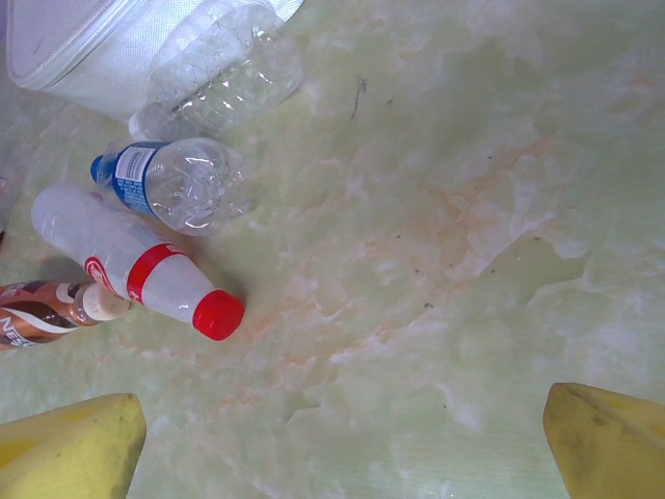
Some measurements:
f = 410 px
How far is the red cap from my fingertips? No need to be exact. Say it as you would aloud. One hundred eighty-two millimetres.
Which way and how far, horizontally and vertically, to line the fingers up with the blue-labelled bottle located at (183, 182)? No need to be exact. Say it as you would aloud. Ninety-six millimetres to the left, five millimetres up.
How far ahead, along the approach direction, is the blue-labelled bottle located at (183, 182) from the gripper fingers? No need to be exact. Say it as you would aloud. One hundred seventy-six millimetres.
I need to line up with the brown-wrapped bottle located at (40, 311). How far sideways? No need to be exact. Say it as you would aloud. Two hundred forty-five millimetres to the left.
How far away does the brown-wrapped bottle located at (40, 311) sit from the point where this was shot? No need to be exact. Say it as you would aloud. Three hundred twenty-nine millimetres.
